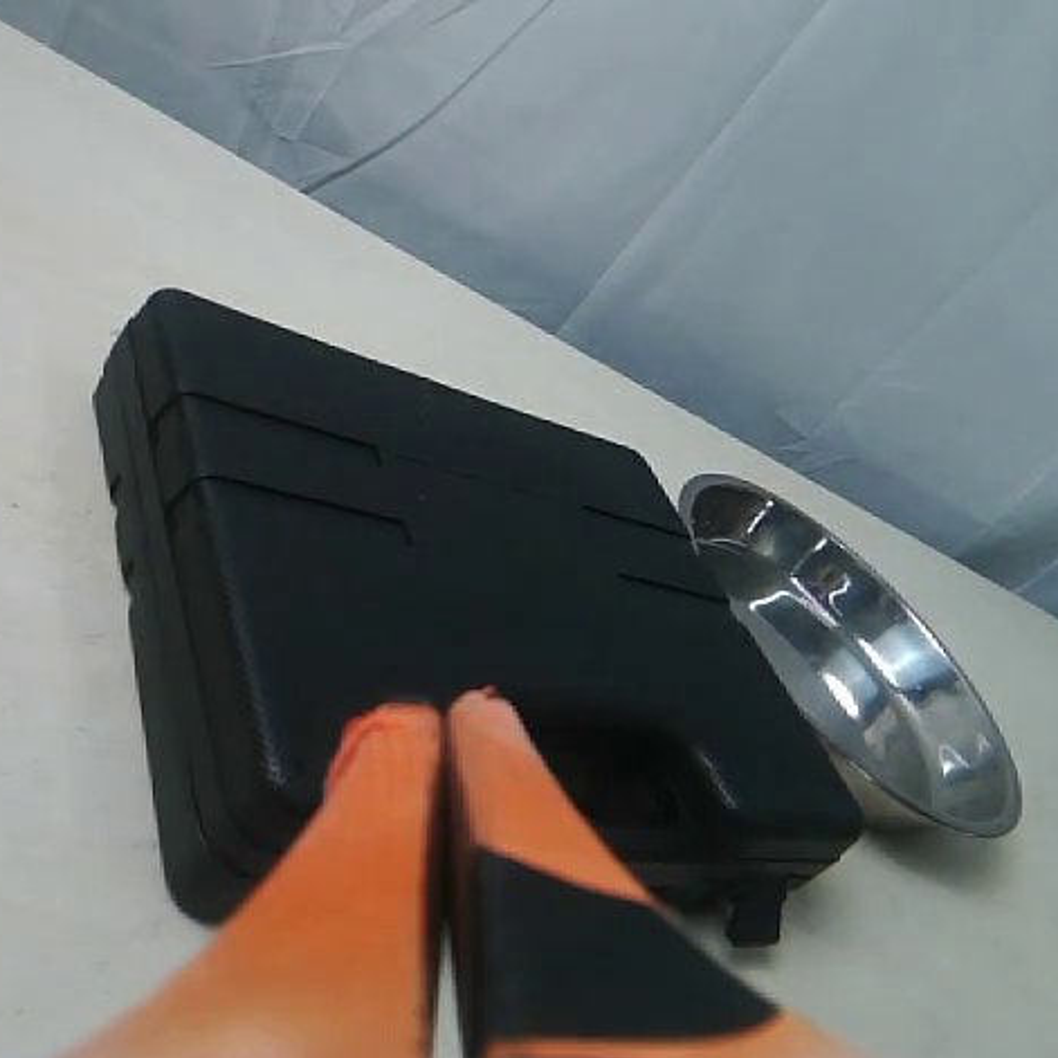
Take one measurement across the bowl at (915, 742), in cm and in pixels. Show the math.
Actual size ≈ 22.9 cm
Edge pixels: (748, 484), (972, 835)
Size in the image = √((972 - 748)² + (835 - 484)²) = 416 px
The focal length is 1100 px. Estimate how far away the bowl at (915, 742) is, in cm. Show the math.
Depth = focal length × actual size / size in the image = 1100 × 22.9 / 416 = 60.6 cm
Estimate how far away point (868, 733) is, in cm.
62.9
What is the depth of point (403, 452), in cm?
40.9
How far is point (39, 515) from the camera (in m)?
0.364
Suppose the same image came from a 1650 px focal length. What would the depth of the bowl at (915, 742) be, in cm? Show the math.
Depth = focal length × actual size / size in the image = 1650 × 22.9 / 416 = 90.8 cm
